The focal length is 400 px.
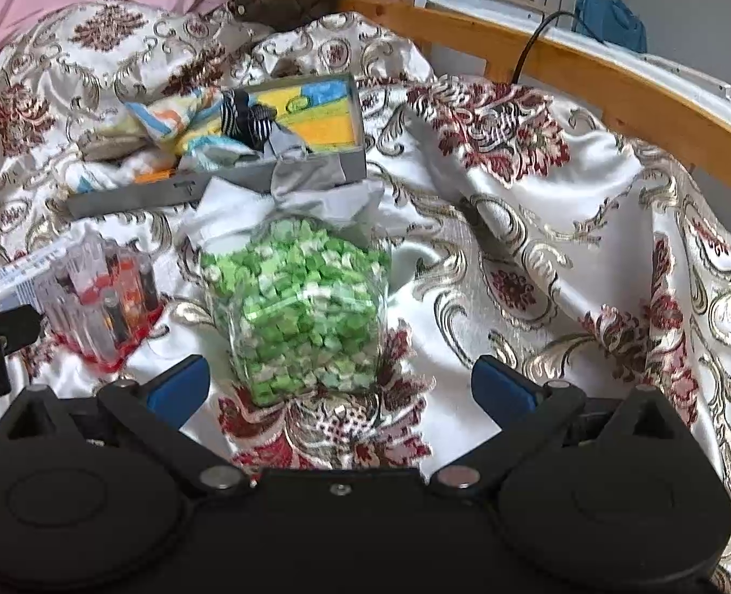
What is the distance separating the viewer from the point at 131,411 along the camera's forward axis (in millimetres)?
71

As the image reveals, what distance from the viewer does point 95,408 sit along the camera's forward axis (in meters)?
0.08

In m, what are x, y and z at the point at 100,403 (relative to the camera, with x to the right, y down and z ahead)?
(-0.060, 0.025, 0.073)

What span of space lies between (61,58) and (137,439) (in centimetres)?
89.0

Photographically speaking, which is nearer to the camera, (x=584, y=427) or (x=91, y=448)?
(x=91, y=448)

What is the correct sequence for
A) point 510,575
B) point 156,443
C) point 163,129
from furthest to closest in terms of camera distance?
point 163,129, point 156,443, point 510,575

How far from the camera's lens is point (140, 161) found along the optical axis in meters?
0.41

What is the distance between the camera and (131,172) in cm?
42.1

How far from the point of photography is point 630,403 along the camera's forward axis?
77mm

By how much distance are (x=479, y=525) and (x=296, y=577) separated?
26 mm

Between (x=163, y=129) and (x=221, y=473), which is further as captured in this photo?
(x=163, y=129)

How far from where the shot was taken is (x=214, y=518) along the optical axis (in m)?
0.05

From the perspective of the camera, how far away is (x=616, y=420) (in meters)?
0.07

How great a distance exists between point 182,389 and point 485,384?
9.0 cm

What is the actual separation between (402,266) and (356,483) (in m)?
0.25

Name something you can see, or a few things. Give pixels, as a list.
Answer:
- bottle case [100, 300]
- grey metal tray [140, 199]
- wooden bed rail [587, 79]
- grey cloth [307, 172]
- black-and-white striped sock [248, 118]

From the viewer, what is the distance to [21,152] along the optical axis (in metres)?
0.44

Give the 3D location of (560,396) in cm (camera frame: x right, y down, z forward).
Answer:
(4.7, 2.5, 8.6)
